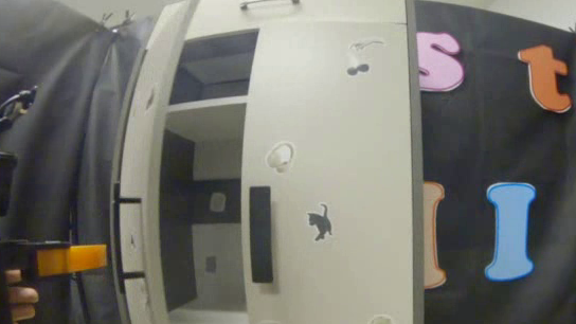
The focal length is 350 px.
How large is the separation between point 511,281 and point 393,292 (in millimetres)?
535

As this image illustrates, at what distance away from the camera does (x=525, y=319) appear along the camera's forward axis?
2.132 feet

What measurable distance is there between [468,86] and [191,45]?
69.8cm

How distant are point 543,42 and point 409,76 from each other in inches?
30.04

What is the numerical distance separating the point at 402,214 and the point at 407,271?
0.298ft

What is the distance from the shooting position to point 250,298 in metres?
0.44

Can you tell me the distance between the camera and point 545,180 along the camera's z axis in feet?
2.39

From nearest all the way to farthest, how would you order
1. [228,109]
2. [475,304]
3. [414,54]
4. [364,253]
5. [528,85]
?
[364,253], [414,54], [228,109], [475,304], [528,85]

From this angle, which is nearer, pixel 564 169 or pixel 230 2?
pixel 230 2

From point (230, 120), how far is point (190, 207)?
26.4cm

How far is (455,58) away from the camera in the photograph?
0.84 m

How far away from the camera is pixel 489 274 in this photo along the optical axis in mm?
706

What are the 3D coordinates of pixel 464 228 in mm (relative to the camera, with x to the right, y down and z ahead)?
(435, 178, 744)

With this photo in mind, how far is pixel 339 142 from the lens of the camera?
47.3 centimetres

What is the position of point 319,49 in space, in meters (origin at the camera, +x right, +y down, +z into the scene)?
(0.037, -0.207, 0.522)

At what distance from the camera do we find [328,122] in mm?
483

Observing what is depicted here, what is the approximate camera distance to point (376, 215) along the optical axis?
44.1 cm

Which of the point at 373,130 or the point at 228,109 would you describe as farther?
the point at 228,109

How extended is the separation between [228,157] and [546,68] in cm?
95.4

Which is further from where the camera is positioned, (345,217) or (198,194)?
(198,194)

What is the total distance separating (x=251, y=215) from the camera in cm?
45.0

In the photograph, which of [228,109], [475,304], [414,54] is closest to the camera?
[414,54]

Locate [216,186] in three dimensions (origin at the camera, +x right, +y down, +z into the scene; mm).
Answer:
(-168, 59, 785)
